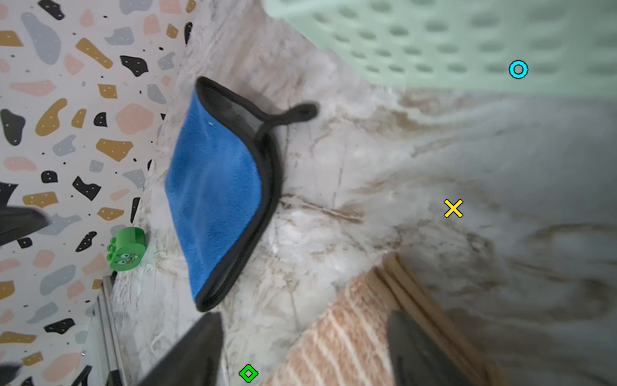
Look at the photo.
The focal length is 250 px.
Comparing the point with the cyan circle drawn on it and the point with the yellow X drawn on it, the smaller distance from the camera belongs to the point with the cyan circle drawn on it.
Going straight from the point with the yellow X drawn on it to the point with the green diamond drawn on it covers 7 inches.
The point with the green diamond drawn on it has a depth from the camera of 8 inches.
